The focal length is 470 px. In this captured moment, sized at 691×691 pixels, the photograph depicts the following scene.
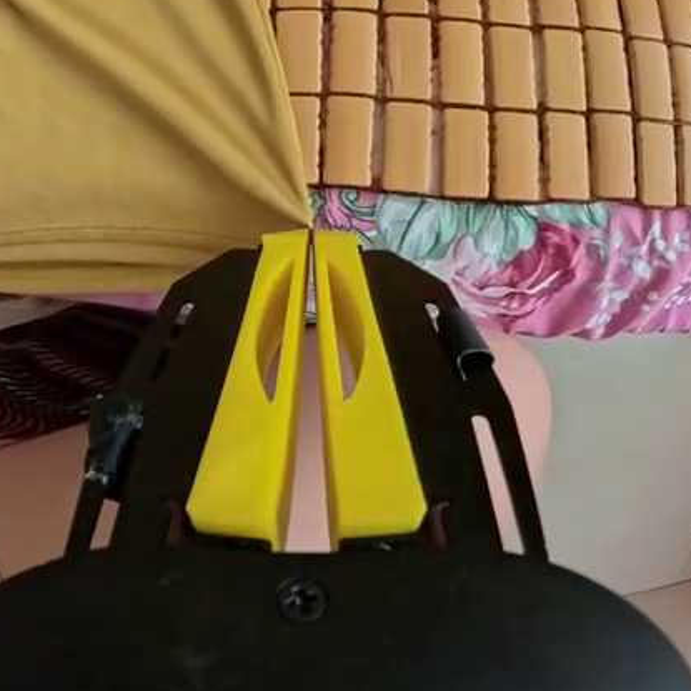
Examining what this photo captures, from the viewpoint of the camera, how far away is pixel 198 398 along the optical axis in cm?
7.7

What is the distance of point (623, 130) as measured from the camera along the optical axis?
0.160m

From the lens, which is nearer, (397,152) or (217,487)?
(217,487)

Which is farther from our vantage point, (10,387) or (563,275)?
(10,387)

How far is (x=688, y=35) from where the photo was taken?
0.146 m

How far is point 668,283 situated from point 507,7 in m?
0.143

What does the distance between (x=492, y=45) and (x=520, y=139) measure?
0.130 feet

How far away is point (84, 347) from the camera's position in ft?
1.486

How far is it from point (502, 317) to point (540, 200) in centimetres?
6.0

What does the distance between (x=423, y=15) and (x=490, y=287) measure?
4.61 inches

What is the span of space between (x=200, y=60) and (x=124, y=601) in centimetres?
16.7

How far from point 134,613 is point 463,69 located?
191 millimetres

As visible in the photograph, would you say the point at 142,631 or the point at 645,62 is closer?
the point at 142,631

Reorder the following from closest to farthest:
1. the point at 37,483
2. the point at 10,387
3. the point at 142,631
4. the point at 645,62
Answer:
the point at 142,631
the point at 645,62
the point at 37,483
the point at 10,387

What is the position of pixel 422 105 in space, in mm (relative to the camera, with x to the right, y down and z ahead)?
(31, -90, 161)

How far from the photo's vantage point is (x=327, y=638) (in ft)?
0.161

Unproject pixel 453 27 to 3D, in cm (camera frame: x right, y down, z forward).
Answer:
(4.6, -12.2, 15.3)

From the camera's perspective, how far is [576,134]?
0.532ft

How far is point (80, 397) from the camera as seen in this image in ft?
1.256

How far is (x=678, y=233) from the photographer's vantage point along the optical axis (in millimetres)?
174

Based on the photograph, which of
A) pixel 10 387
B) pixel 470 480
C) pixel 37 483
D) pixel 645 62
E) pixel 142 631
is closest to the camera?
pixel 142 631

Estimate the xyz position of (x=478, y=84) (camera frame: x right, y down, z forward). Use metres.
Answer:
(0.054, -0.099, 0.159)

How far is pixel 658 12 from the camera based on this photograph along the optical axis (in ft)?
0.481
